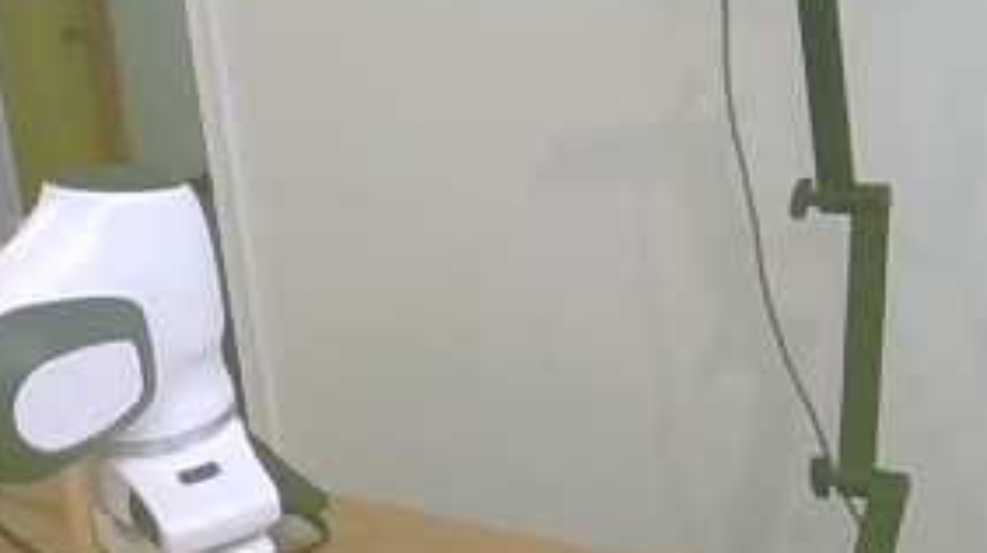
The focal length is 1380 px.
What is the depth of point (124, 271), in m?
0.655
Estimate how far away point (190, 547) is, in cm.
66.2
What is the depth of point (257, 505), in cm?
67.6
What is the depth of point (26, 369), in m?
0.606
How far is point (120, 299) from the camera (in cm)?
64.9
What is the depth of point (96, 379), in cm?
63.1
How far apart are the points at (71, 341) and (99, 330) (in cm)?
1.7
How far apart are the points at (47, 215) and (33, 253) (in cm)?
2.5
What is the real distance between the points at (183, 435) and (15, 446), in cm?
10.7
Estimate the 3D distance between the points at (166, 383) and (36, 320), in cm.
9.0
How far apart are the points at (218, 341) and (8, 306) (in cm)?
12.3
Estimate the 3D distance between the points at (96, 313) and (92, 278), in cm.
2.0
